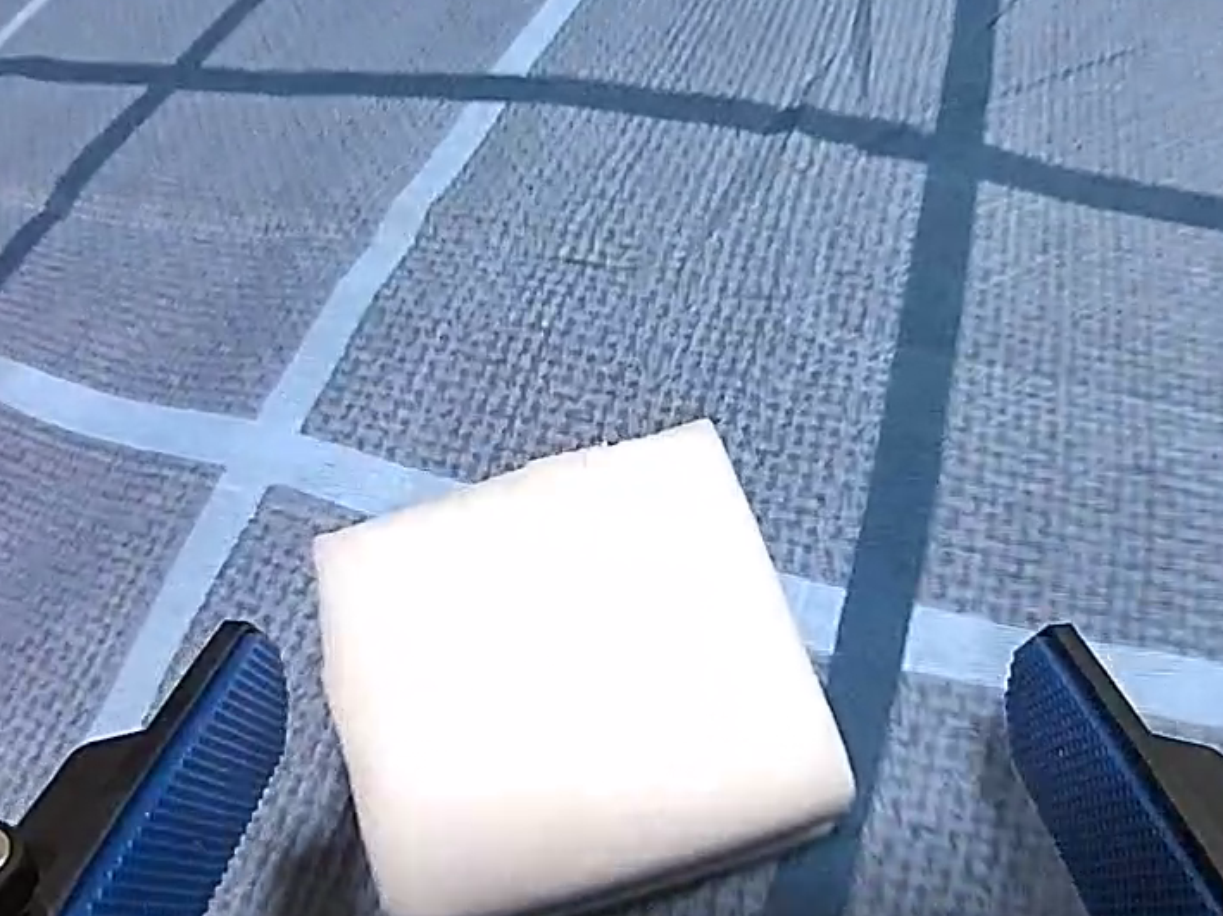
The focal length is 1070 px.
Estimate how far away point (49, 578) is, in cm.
16.6
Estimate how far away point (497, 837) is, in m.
0.111
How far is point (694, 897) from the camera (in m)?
0.127
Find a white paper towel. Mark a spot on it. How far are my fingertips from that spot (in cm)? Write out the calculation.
Where the fingertips would meet: pixel (648, 655), depth ≈ 12.9 cm
White paper towel: pixel (566, 670), depth ≈ 12.2 cm
Forward = object depth - fingertip depth = 12.2 - 12.9 = -0.7 cm
Right of the fingertips ≈ -1.0 cm
Down from the fingertips ≈ 0.0 cm
Distance = sqrt(forward^2 + right^2 + down^2) = sqrt((-0.7)^2 + (-1.0)^2 + 0.0^2) = 1.2 cm
